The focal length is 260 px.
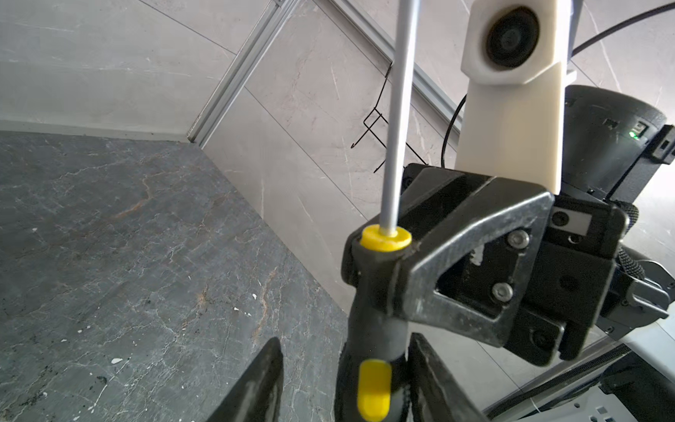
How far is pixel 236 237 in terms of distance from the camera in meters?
0.56

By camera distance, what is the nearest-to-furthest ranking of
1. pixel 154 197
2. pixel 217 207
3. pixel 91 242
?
pixel 91 242
pixel 154 197
pixel 217 207

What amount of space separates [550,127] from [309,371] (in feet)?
1.56

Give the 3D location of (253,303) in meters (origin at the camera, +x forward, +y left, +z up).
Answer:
(0.470, 0.150, -0.154)

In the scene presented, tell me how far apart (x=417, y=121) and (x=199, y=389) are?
2.100ft

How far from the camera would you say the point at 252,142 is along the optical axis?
71.6 centimetres

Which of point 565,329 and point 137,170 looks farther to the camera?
point 137,170

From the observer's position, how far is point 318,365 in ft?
1.56

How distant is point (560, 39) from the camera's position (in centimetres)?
9.7

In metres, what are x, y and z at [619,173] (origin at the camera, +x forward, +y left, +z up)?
(0.148, -0.169, 0.021)

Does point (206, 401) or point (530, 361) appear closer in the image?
point (530, 361)

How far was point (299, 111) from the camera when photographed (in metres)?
0.68

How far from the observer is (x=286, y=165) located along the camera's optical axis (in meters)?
0.71

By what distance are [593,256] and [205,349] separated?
41.7cm

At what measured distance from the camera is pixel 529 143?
0.11 m

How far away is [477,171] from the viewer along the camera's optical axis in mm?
125

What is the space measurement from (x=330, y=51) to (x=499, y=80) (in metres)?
0.63

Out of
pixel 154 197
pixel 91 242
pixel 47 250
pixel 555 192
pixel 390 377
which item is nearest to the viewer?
pixel 390 377

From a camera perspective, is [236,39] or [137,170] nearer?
[137,170]

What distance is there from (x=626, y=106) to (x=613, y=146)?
0.02 m

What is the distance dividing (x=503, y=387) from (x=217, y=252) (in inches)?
30.93

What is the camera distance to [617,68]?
1.715ft

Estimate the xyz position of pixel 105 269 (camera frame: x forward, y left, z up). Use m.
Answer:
(0.343, 0.299, -0.071)
